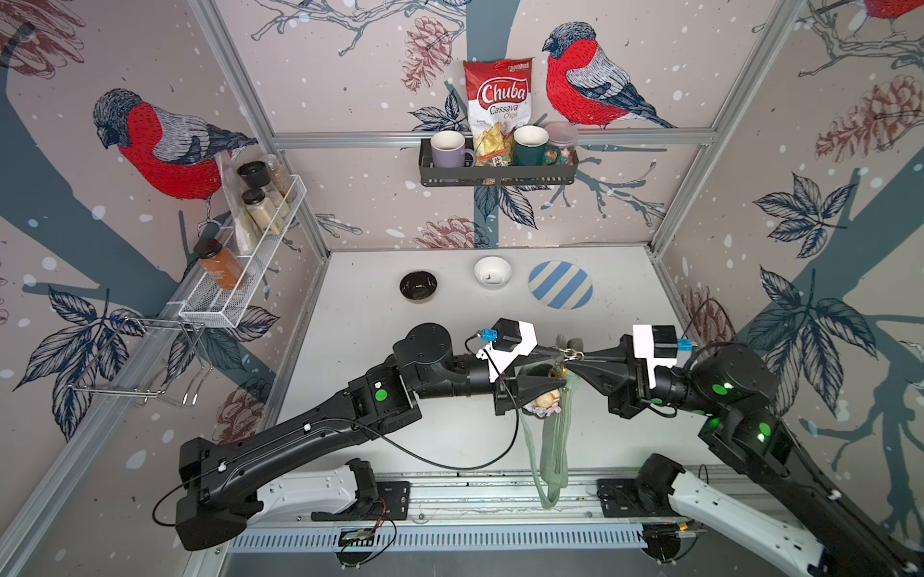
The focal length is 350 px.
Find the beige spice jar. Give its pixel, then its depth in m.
(261, 210), 0.770 m
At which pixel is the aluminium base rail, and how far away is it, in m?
(468, 513), 0.735 m
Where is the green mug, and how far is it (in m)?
(530, 147), 0.812 m
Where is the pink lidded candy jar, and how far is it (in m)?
(563, 134), 0.862 m
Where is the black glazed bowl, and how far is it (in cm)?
(418, 287), 108.3 cm
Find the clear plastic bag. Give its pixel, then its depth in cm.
(247, 238), 71.7 cm
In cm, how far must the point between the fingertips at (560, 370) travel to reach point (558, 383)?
2.7
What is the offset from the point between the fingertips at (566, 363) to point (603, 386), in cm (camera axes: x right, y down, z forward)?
5.3, 3.4, 0.1
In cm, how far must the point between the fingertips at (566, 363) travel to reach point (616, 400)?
8.3
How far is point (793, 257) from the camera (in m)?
0.741
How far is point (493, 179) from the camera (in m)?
0.885
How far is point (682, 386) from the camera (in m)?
0.463
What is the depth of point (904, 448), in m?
0.565
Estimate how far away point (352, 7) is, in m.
0.751
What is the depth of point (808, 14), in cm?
70.3
